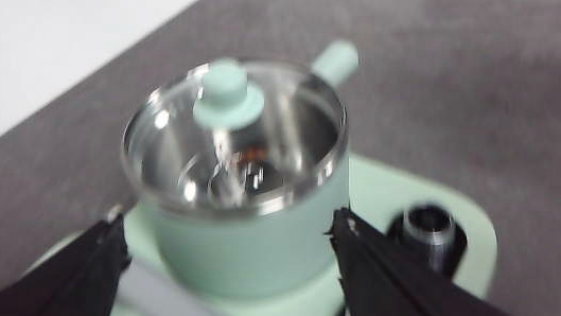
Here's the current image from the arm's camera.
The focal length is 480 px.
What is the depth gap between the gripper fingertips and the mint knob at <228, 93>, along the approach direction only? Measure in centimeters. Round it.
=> Estimated 19 centimeters.
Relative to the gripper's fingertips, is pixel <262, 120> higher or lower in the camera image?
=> Pixel <262, 120> is higher in the camera image.
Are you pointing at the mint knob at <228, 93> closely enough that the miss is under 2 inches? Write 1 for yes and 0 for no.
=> 1
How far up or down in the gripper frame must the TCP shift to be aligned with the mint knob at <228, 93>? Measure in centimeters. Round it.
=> The gripper should go 3 centimeters down.
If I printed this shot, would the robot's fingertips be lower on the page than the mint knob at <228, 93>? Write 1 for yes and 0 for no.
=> 1.
